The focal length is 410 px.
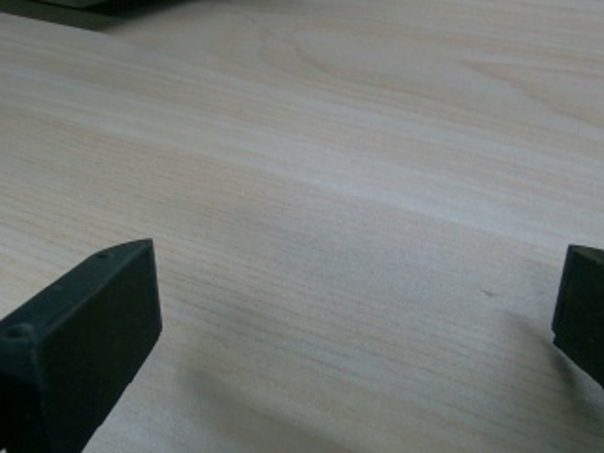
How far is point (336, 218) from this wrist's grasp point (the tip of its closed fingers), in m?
0.016

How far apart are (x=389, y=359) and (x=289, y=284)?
1.04 inches

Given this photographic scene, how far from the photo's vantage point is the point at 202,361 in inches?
3.30

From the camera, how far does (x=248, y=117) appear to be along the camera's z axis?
0.396 ft

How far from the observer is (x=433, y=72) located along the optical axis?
0.124 meters

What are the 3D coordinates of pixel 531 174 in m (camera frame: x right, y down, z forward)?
(0.058, -0.013, 0.101)

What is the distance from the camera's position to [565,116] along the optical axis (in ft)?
0.361

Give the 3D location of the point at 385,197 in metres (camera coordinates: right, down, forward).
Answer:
(0.021, -0.007, 0.101)

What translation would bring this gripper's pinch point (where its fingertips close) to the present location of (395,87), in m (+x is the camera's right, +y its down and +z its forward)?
(0.015, -0.048, 0.010)

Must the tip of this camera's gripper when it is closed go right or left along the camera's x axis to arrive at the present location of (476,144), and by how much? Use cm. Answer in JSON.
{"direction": "right", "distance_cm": 3.4}

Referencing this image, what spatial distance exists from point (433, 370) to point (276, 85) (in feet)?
0.304

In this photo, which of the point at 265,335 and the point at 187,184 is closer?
the point at 265,335

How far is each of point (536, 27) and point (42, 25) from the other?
0.587 feet

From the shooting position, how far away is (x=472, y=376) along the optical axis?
7.7 centimetres

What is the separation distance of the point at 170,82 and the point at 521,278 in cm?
11.6

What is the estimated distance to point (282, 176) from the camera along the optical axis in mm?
108

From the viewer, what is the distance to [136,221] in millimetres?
104

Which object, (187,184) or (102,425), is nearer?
(102,425)

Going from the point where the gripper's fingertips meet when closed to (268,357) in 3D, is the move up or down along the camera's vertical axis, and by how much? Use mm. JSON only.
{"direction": "down", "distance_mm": 20}

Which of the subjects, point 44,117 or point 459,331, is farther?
point 44,117

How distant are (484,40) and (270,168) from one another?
84 mm

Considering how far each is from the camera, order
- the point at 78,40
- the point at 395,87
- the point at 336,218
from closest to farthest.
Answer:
1. the point at 336,218
2. the point at 395,87
3. the point at 78,40

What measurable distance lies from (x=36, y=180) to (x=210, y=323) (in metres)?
0.069

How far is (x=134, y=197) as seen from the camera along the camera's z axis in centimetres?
10.9

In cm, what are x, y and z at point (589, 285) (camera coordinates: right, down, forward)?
(4.6, 0.9, 6.3)

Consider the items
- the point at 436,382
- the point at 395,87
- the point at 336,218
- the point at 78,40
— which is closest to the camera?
the point at 436,382

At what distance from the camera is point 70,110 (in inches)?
5.13
